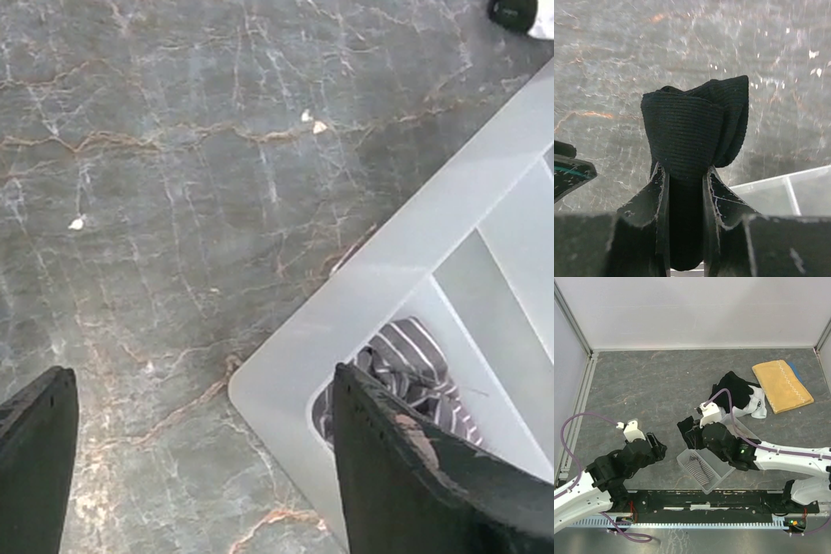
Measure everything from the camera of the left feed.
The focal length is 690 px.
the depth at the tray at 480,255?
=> Measured from the camera, the tray at 480,255 is 33.7 cm away.
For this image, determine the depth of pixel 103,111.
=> The camera sees pixel 103,111 at a depth of 24.0 cm.
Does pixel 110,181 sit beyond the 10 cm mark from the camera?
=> yes
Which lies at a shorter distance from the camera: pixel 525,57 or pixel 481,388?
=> Checking pixel 525,57 against pixel 481,388, the one with less depth is pixel 481,388.
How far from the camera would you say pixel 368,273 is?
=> Pixel 368,273 appears at a camera distance of 27.4 cm.
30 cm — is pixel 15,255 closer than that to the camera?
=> yes
